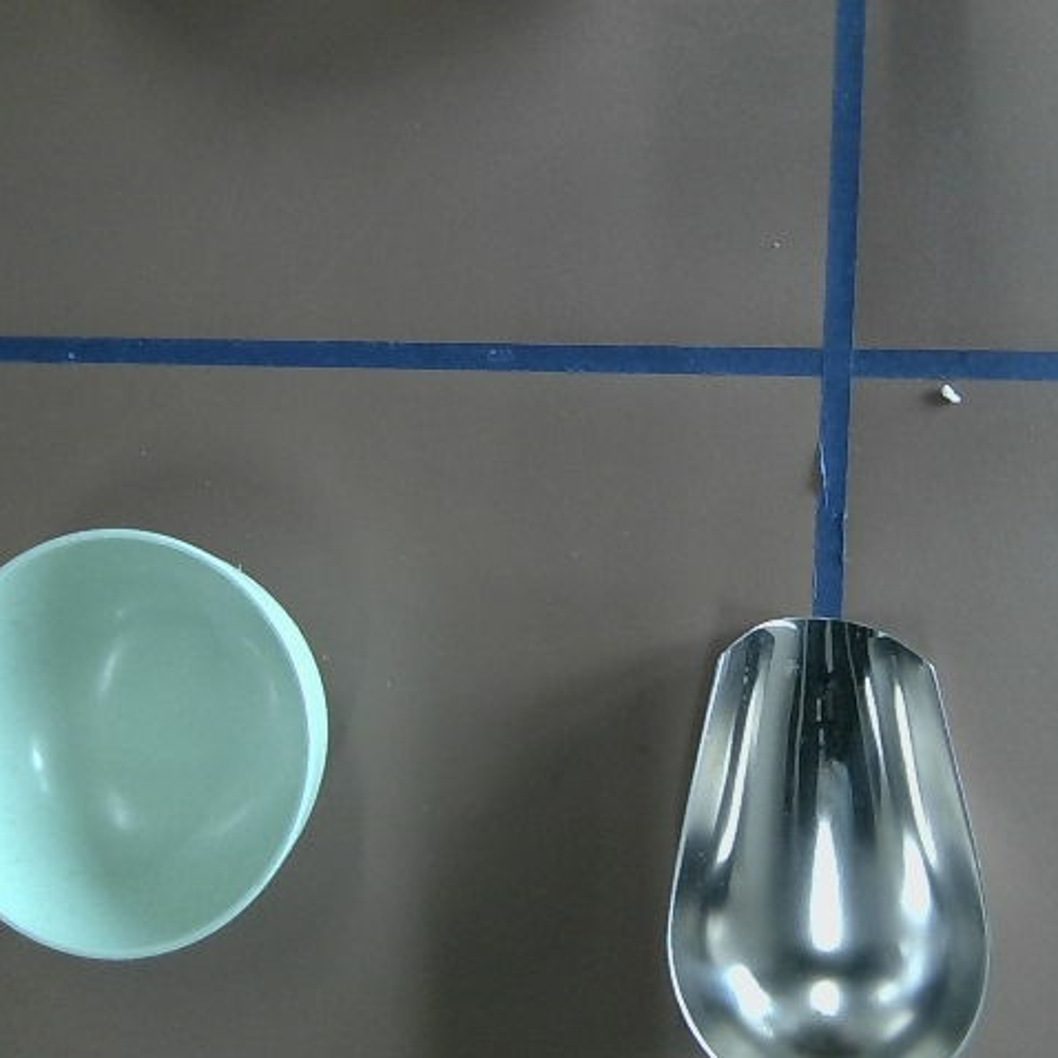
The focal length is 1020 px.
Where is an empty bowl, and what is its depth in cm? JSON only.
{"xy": [120, 742], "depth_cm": 37.4}
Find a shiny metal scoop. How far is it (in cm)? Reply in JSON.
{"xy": [828, 851], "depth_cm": 32.5}
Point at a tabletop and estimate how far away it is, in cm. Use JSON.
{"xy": [465, 180], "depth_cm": 37.3}
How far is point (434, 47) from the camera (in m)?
0.377
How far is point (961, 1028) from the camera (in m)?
0.306
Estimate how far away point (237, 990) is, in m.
0.371
